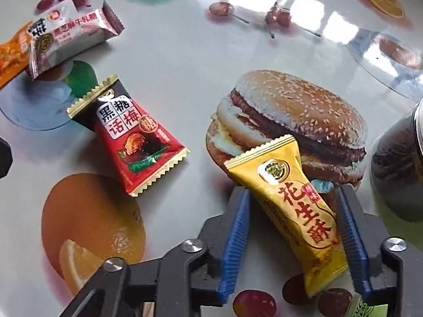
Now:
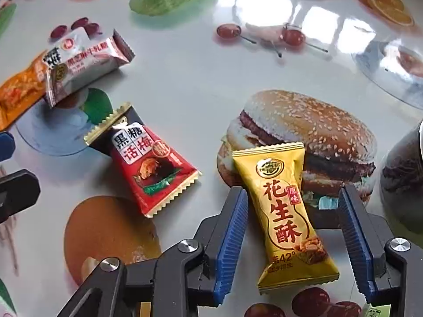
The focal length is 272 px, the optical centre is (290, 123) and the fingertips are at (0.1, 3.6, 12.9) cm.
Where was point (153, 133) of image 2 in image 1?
[140, 107]
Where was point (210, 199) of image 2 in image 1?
[198, 178]
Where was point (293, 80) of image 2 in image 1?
[284, 61]
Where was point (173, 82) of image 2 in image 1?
[163, 56]
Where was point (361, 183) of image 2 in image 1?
[352, 167]
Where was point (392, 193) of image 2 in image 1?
[382, 180]
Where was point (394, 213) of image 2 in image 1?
[384, 200]
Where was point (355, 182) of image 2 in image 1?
[346, 166]
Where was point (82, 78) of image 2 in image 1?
[68, 49]
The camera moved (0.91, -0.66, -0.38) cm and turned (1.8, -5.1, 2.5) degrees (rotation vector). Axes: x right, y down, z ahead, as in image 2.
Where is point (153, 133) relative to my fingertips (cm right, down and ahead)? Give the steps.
Same point in image 1: (140, 107)
Lens distortion: too large to triangulate
Estimated depth ~ 13.8 cm
Right of the camera ~ -7.7 cm
Down from the camera ~ 0.6 cm
Offset = (right, down, depth) - fingertips = (-7.7, 0.6, 13.8) - (0.1, 3.6, 12.9) = (-7.8, -3.0, 0.9) cm
Would the fingertips close on that exact spot? no
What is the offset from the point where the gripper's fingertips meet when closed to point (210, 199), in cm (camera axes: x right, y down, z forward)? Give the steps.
Same point in image 1: (198, 178)
Lens distortion: small
Corrected for the turn = (198, 178) rotated by (-1.8, 5.1, -2.5) degrees = (226, 189)
Disparity in x = 226 - 210 = 16 px
Pixels from centre = 226 - 290 = -64 px
Depth = (focal length * move right - pixels from centre * move ahead) / disparity = (272 * 0.91 - (-64) * (-0.38)) / 16 = (247.52 - 24.32) / 16 = 223.2 / 16 = 13.9 cm
Right of the camera ~ -4.4 cm
Down from the camera ~ 4.2 cm
Offset = (right, down, depth) - fingertips = (-4.4, 4.2, 13.9) - (0.1, 3.6, 12.9) = (-4.5, 0.6, 1.0) cm
Would the fingertips close on that exact spot? maybe
